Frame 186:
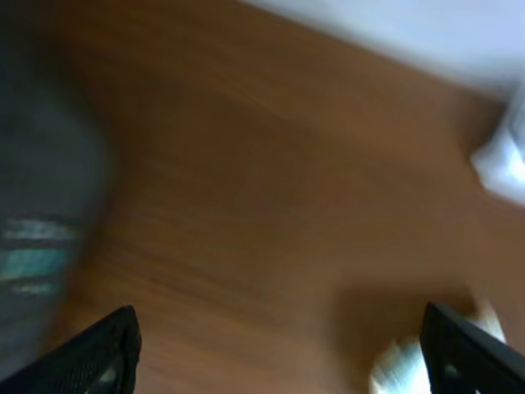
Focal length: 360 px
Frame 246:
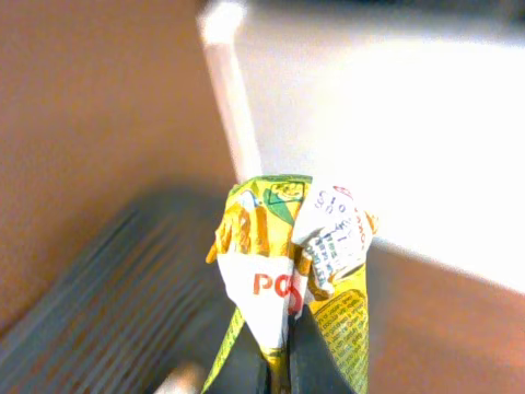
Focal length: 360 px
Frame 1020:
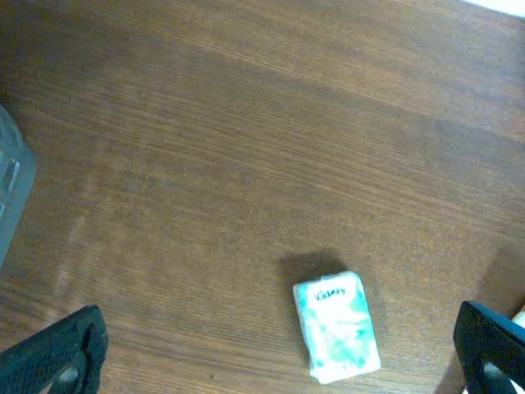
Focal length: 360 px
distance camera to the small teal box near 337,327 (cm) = 27.1
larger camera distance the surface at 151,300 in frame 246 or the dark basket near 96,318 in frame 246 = surface at 151,300 in frame 246
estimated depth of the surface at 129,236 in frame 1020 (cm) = 30.4
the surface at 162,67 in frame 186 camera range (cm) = 51.1
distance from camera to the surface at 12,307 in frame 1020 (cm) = 28.7
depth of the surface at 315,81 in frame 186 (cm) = 51.1
